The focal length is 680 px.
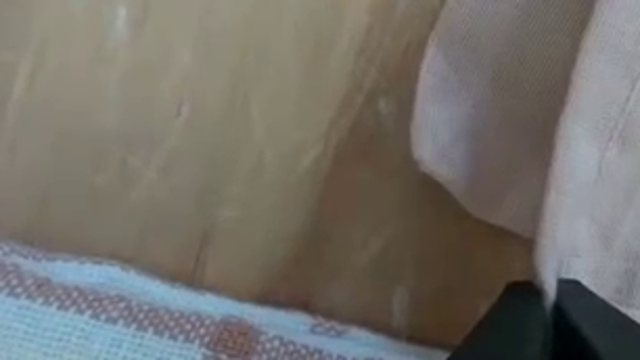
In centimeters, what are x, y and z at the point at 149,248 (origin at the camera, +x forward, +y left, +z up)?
(12.1, 2.8, -1.2)

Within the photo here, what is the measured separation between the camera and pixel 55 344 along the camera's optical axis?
0.103m

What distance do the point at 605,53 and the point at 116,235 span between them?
3.45 inches

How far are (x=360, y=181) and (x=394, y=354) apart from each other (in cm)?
3.0

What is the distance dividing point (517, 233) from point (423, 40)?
0.122ft

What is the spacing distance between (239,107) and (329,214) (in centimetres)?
2.3

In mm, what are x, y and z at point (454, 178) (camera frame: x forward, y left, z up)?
(115, -23, 0)

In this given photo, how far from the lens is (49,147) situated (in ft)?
0.390

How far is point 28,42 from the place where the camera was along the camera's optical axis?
116 millimetres

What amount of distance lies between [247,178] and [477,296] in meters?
0.045

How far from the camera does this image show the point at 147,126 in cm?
11.7

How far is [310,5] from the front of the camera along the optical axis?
0.369 ft

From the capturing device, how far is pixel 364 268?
120 millimetres

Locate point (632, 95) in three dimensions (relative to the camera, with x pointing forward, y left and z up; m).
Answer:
(0.110, -0.054, 0.015)

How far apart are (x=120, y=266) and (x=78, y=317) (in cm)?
1.6

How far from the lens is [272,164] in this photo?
11.8 centimetres

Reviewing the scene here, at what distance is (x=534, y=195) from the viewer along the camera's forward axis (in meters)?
0.114

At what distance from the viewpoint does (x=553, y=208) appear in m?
0.112
